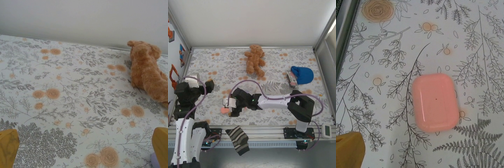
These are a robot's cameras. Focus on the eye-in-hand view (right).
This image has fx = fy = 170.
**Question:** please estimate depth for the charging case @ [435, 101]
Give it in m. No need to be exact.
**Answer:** 0.17 m.

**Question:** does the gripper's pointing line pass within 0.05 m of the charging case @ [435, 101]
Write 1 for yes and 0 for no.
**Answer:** 1

